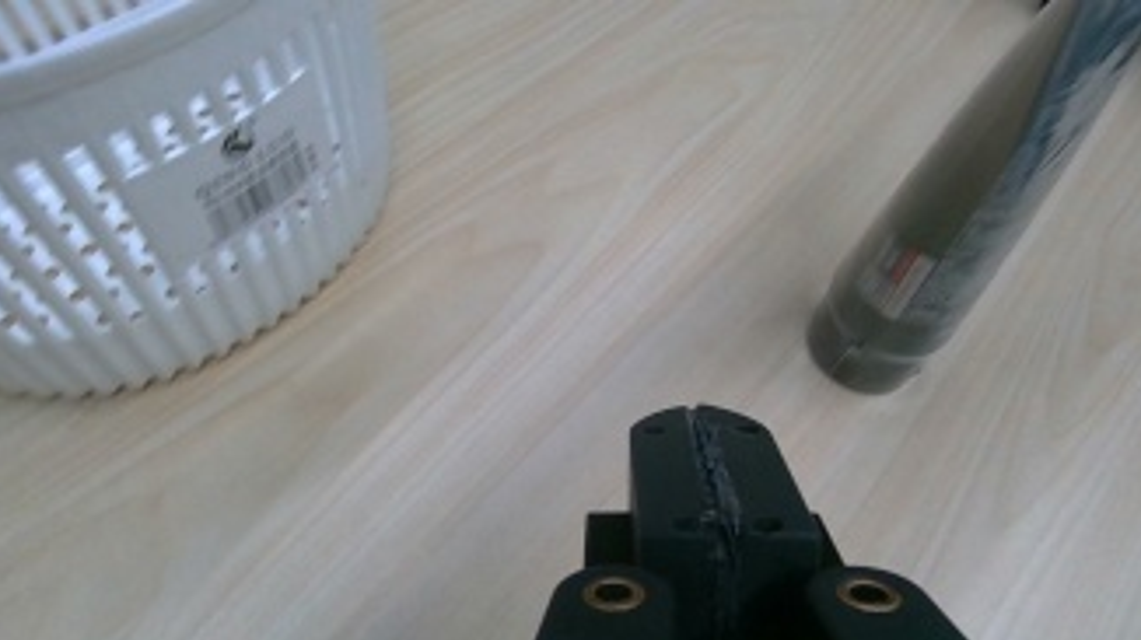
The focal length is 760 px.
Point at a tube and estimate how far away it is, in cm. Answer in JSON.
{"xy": [957, 194], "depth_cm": 18.1}
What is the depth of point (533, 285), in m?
0.24
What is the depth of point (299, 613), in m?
0.19
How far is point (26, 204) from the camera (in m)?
0.14
